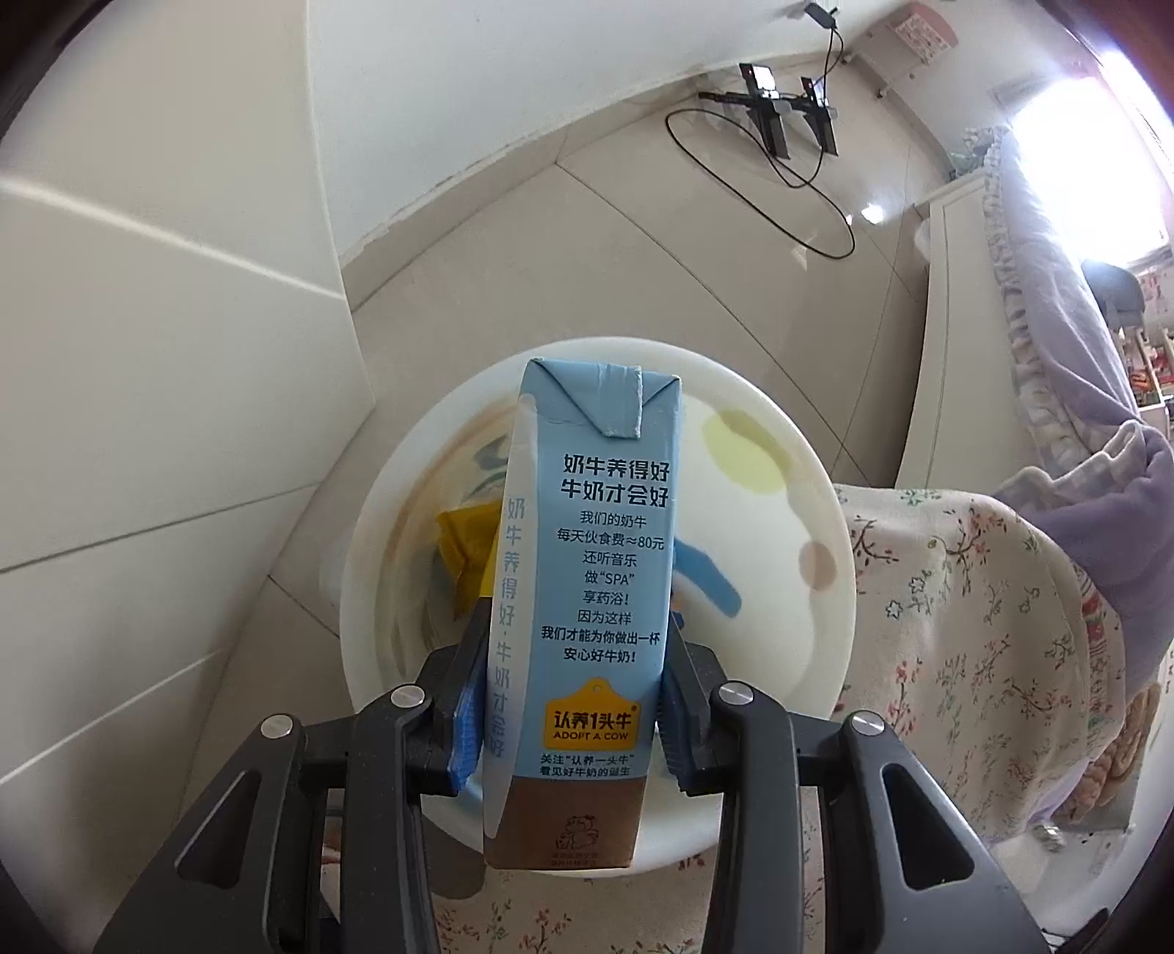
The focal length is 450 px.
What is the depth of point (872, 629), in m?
0.181
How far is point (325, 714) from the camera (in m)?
0.365
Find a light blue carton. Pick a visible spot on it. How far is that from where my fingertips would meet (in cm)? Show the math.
Where the fingertips would meet: at (573, 612), depth ≈ 13.1 cm
Light blue carton: at (588, 508), depth ≈ 8.7 cm
Ahead = object depth − fingertip depth = 8.7 − 13.1 = -4.4 cm
Right of the fingertips ≈ 0.3 cm
Down from the fingertips ≈ -3.2 cm
Total distance = √(ahead² + right² + down²) = √((-4.4)² + 0.3² + (-3.2)²) = 5.4 cm
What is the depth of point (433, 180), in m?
0.350
